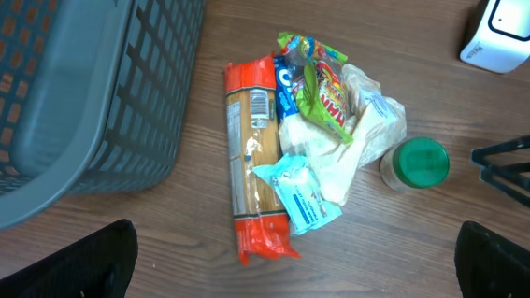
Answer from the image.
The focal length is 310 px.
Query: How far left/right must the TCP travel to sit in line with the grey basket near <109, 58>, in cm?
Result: left by 12.4 cm
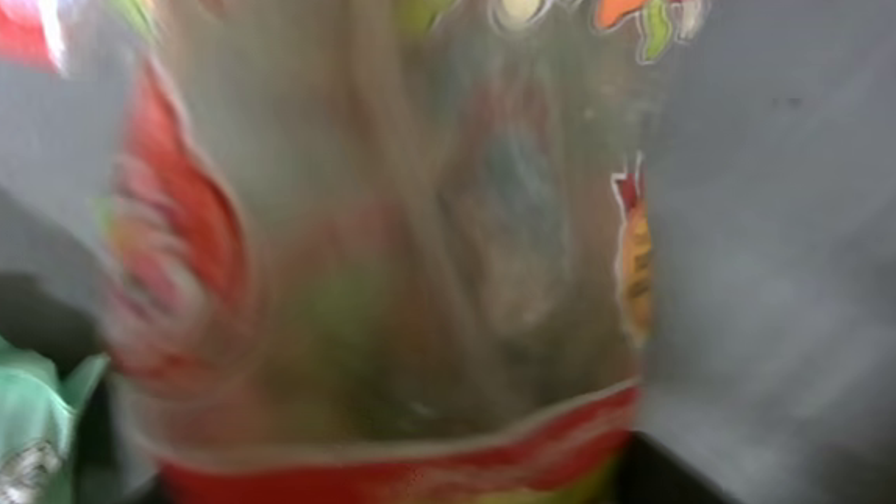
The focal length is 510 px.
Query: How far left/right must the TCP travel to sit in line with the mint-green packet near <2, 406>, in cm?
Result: left by 8.8 cm
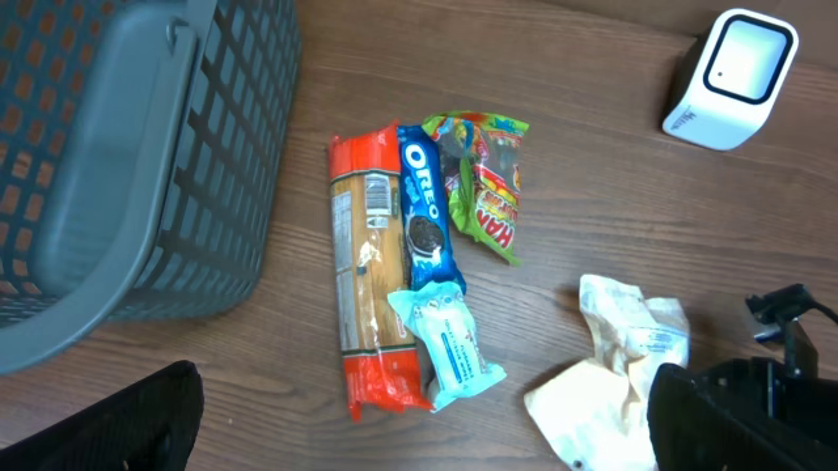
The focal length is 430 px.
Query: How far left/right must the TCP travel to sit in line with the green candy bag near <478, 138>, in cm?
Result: right by 5.9 cm
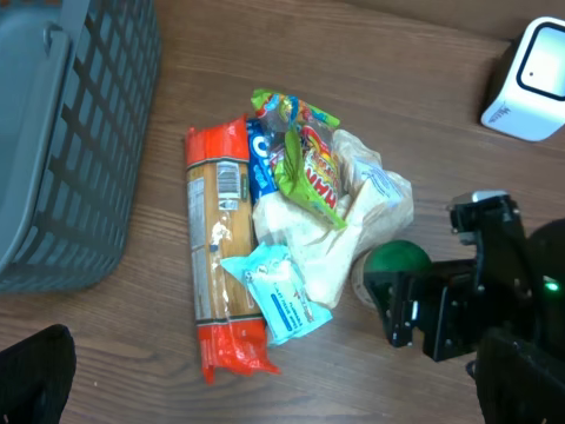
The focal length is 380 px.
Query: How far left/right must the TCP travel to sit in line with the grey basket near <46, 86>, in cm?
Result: left by 12.4 cm
